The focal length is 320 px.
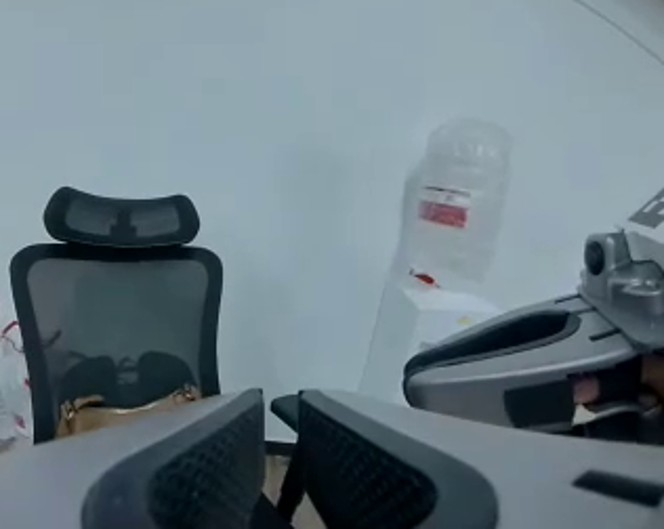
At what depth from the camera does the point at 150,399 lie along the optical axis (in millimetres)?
610

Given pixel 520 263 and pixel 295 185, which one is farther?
pixel 520 263

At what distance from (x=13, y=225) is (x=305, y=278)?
110.4 cm

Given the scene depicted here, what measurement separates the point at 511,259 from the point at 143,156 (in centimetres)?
137.1

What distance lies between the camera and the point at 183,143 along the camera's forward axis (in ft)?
2.864

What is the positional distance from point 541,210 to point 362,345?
2.837 feet

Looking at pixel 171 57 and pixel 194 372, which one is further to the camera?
pixel 171 57

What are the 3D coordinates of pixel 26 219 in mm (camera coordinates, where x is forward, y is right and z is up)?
(804, -1081, 146)

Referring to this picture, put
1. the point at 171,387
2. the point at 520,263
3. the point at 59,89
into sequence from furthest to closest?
the point at 520,263 > the point at 59,89 > the point at 171,387

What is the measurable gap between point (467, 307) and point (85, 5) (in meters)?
1.594

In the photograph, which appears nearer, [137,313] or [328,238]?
[137,313]

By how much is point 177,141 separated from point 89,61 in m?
0.444

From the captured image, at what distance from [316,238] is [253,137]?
0.381m

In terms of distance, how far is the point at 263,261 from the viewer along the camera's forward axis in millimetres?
1013

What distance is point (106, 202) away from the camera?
626 millimetres

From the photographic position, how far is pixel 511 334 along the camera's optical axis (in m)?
0.188

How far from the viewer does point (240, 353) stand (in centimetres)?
107.9

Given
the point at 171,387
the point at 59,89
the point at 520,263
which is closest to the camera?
the point at 171,387

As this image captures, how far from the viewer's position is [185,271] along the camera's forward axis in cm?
78.0

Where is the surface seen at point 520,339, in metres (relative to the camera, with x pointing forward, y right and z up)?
(0.182, 0.114, -0.045)

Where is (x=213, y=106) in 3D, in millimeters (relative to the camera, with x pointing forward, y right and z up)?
(862, -358, 496)

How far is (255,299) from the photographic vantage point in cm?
103.9

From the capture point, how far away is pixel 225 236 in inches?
38.16
